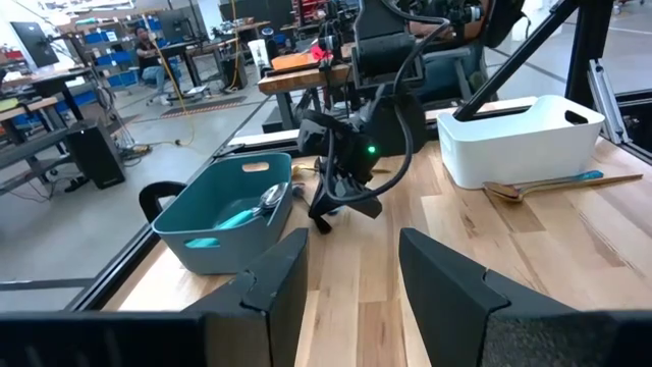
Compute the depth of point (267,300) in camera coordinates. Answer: 6.0 centimetres.
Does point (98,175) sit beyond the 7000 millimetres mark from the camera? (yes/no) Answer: No.
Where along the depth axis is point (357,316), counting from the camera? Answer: That's 33.0 centimetres.
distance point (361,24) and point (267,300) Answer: Looks like 39.6 centimetres.
